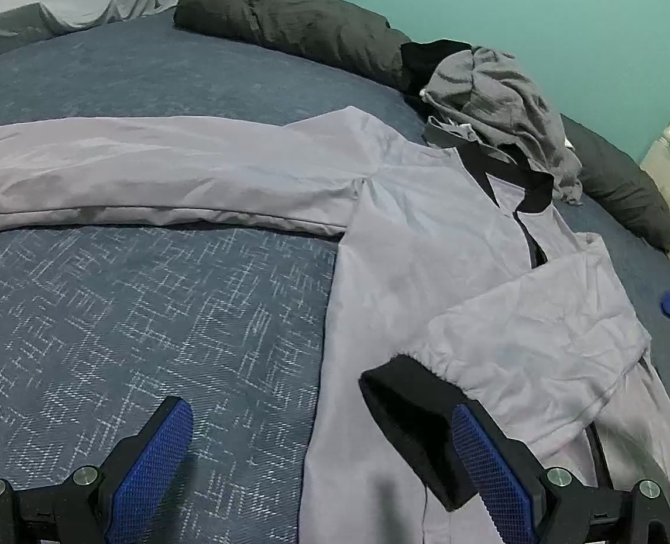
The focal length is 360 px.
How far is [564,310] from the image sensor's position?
0.329m

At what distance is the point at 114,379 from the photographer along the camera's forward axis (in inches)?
5.40

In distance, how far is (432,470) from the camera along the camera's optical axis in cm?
15.7

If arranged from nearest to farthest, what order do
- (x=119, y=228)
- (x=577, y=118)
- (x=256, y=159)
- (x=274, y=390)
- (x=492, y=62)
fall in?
1. (x=274, y=390)
2. (x=119, y=228)
3. (x=256, y=159)
4. (x=492, y=62)
5. (x=577, y=118)

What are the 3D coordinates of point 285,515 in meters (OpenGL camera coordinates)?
(-0.021, -0.107, -0.130)

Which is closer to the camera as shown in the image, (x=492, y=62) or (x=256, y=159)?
(x=256, y=159)

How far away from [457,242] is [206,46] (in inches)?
26.65

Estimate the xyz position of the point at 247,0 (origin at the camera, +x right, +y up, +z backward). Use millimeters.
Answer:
(-201, 664, -666)

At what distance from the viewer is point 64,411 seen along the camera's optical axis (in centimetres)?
11.4

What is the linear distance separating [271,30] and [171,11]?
20.45 inches

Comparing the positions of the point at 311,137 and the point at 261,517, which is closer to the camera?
the point at 261,517

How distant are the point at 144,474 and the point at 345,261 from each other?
20.4 centimetres

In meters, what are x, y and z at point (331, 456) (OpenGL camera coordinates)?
(-0.001, -0.086, -0.152)

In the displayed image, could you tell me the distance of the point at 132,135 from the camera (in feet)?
0.846

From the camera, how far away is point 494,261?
13.17 inches

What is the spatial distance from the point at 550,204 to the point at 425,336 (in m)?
0.451

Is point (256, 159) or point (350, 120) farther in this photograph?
point (350, 120)

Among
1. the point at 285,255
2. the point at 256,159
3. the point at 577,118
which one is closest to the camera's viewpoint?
the point at 285,255

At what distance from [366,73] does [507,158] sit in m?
0.435

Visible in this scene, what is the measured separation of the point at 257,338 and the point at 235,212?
0.312 ft

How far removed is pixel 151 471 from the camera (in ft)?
0.240

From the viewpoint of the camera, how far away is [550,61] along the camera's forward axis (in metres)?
0.971

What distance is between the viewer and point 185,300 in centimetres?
18.9
